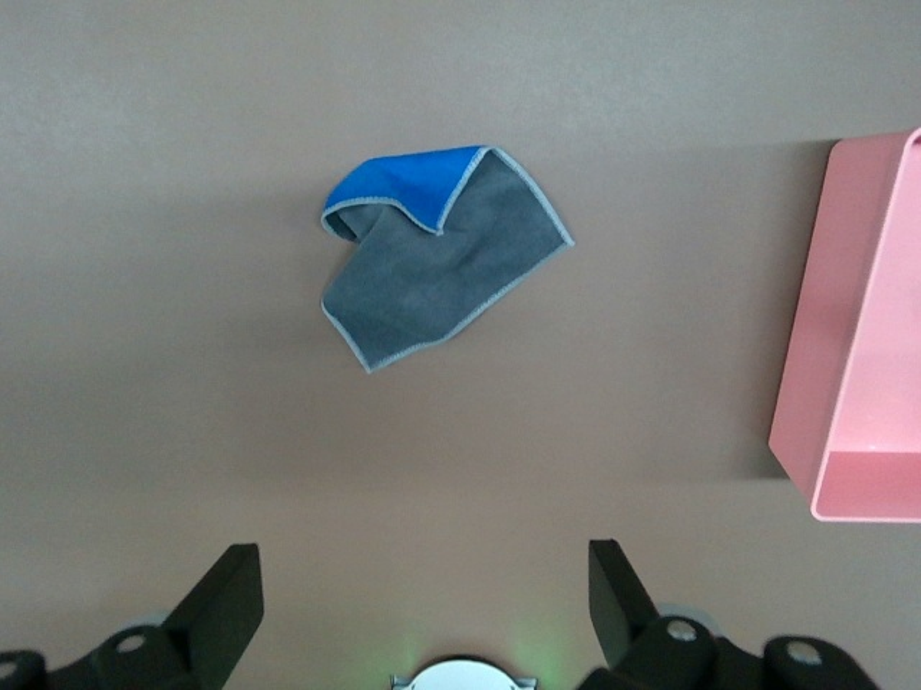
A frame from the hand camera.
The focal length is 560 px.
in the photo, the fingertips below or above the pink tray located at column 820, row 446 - Below.
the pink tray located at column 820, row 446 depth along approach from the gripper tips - 0.294 meters.
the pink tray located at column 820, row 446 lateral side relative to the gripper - Right.
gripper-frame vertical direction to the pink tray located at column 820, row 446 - Down.
